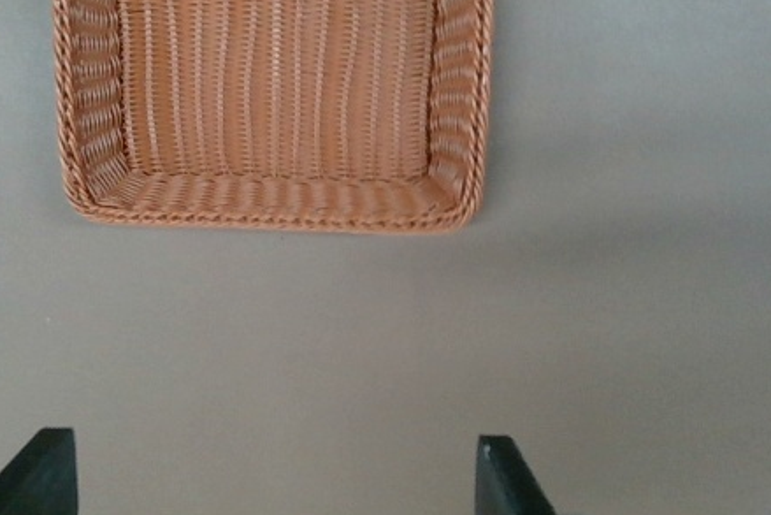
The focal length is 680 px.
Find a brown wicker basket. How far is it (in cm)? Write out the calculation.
Pixel: (269, 71)
Edges: (57, 66), (489, 77)
Apparent size = √((489 - 57)² + (77 - 66)²) = 432 px
Actual size ≈ 34.5 cm
Depth = focal length × actual size / apparent size = 680 × 34.5 / 432 = 54.3 cm
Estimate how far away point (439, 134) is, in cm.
59.3
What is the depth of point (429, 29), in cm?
58.7
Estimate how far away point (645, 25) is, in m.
0.586
